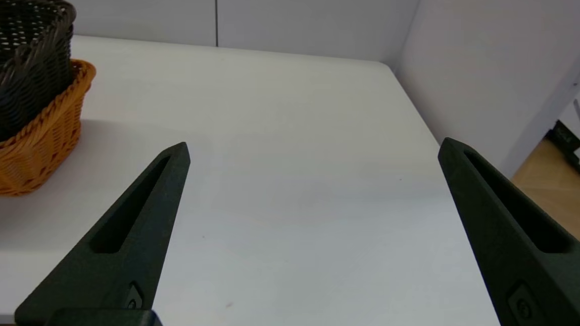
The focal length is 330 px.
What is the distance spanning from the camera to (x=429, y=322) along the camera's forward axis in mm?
284

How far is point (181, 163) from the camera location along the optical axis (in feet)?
0.374

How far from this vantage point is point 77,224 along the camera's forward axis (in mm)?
319

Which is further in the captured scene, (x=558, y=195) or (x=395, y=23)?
(x=395, y=23)

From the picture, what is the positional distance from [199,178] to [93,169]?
0.414ft

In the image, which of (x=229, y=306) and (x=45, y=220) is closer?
(x=229, y=306)

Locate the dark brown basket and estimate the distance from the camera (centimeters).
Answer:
[10,67], 27.9 centimeters

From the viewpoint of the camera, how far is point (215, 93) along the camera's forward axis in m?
0.556

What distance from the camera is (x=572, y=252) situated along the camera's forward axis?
0.248 ft

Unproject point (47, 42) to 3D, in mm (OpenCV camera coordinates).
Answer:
(-240, -120, 316)

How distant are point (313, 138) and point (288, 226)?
174 mm

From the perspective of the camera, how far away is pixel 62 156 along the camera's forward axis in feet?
1.240

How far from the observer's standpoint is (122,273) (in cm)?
7.0

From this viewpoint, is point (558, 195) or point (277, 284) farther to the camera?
point (558, 195)

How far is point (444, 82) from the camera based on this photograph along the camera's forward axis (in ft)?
1.807

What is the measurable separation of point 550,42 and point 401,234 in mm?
257

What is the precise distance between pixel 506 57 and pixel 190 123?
42.8 cm

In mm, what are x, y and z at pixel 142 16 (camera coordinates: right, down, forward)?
(-299, -297, 653)
